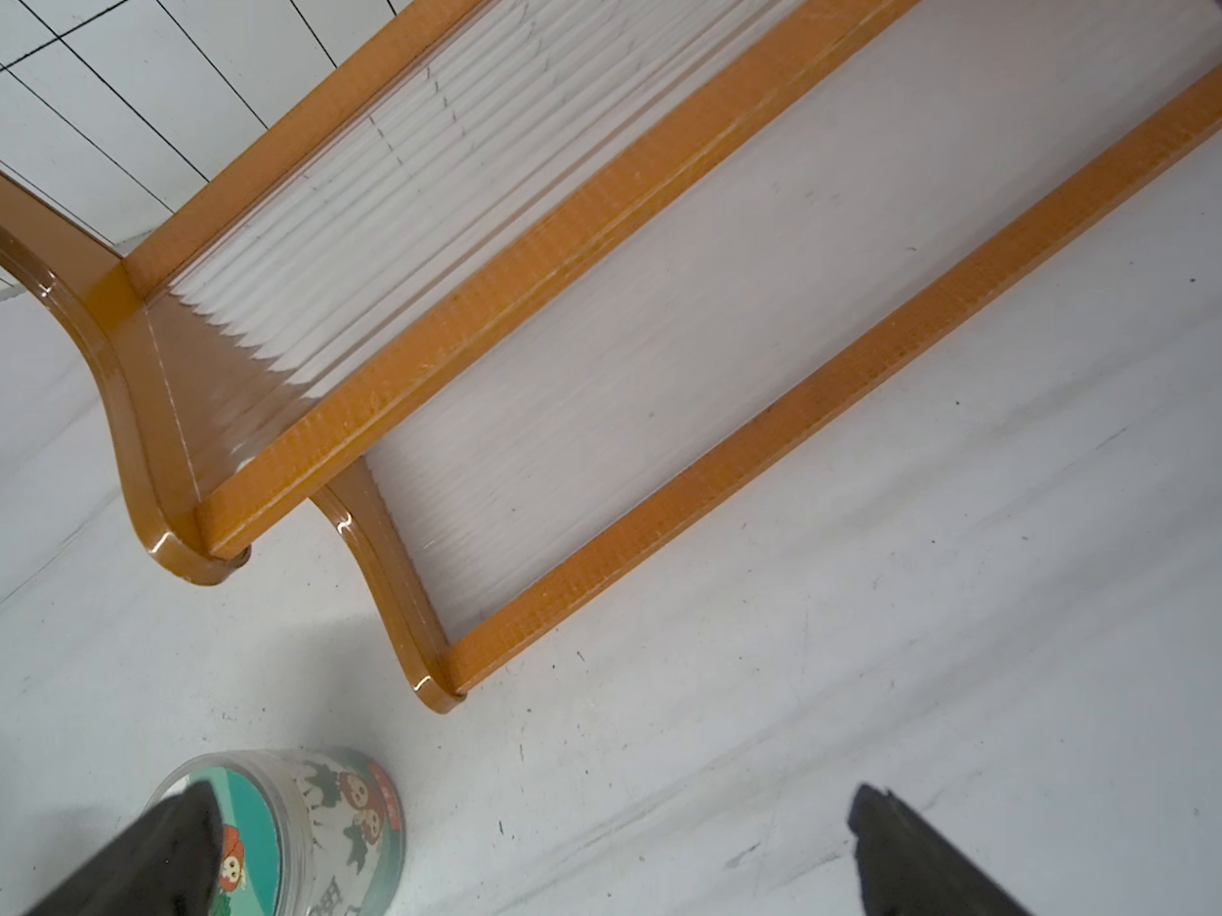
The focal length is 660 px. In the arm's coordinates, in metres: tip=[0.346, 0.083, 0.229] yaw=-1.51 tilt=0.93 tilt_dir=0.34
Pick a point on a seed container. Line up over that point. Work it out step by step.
Seed container: at (327, 835)
Going straight down, the gripper lands at: (704, 791)
Error right in the picture ~ -0.146 m
Error up in the picture ~ -0.018 m
Picture right, in the arm's axes = (cos(yaw), sin(yaw)) = (cos(-1.51), sin(-1.51)) = (0.061, -0.998)
Picture up, in the arm's axes = (-sin(yaw), cos(yaw)) = (0.998, 0.061)
Move = error right * picture right + error up * picture up = -0.146 * (0.061, -0.998) + (-0.018) * (0.998, 0.061) = (-0.027, 0.145) m
Goal = tip + move = (0.346, 0.083) + (-0.027, 0.145) = (0.319, 0.228) m
Distance to move = sqrt((-0.027)**2 + 0.145**2) = 0.147 m
Lined up to begin with (within 0.02 m)? 0.147 >= 0.02, so no
